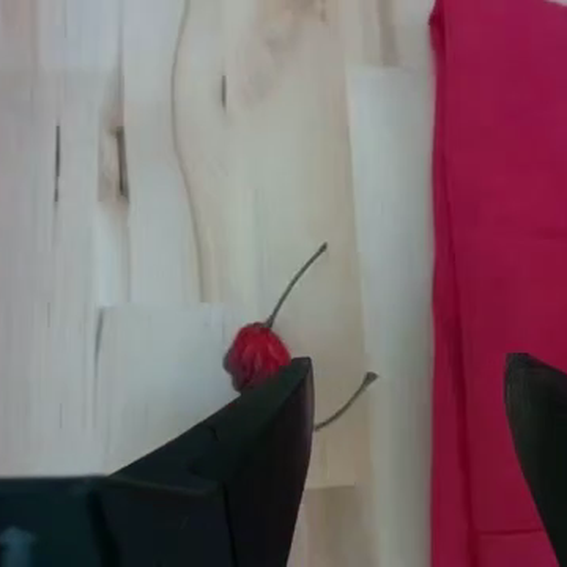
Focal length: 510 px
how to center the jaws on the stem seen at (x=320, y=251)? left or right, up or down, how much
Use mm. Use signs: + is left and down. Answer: 24, -8
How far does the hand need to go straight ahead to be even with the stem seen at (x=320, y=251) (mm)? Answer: 72
